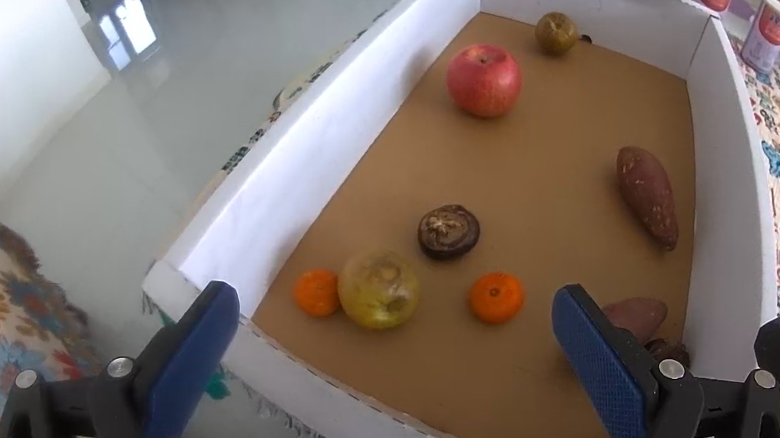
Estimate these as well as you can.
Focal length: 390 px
Suppose the robot picks up the sweet potato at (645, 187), then the yellow-green fruit at (378, 285). Which way does its hand move between the picks, right or left? left
Which of the two gets the smaller horizontal pixel coordinate, the yellow-green fruit at (378, 285) or the sweet potato? the yellow-green fruit
